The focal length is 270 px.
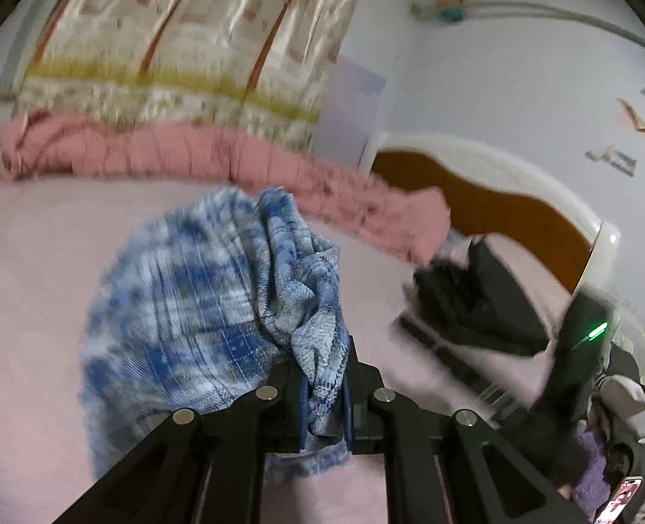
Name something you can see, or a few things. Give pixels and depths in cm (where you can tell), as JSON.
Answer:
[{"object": "blue plaid garment", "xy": [192, 313]}, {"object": "curtain", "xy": [170, 45]}, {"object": "headboard", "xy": [499, 199], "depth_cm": 97.4}, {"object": "black garment", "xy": [477, 304], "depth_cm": 40.6}, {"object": "rolled pink blanket", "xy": [170, 150], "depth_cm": 72.7}, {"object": "pink bed sheet", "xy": [38, 287]}]

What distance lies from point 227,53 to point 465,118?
118.7cm

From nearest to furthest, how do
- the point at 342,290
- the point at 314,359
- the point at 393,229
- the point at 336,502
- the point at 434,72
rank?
the point at 314,359
the point at 336,502
the point at 342,290
the point at 393,229
the point at 434,72

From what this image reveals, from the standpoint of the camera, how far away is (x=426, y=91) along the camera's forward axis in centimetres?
130.2

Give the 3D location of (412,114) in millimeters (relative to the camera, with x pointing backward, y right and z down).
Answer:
(-1391, 545, -900)

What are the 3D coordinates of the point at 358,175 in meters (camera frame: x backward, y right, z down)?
(-1.001, 0.142, -0.339)

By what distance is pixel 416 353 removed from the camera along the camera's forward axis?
0.351 metres

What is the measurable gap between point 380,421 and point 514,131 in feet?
4.644

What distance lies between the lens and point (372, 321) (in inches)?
15.70

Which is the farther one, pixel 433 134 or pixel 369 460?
pixel 433 134

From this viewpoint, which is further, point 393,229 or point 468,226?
point 468,226

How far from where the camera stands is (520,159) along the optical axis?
3.000 ft

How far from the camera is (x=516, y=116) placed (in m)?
0.905

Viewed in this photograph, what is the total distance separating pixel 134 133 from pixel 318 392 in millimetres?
998

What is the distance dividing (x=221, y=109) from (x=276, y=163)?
1.328ft

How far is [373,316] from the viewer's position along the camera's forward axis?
0.416m

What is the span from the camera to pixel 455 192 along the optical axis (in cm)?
114.2

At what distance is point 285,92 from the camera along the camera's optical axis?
42.88 inches
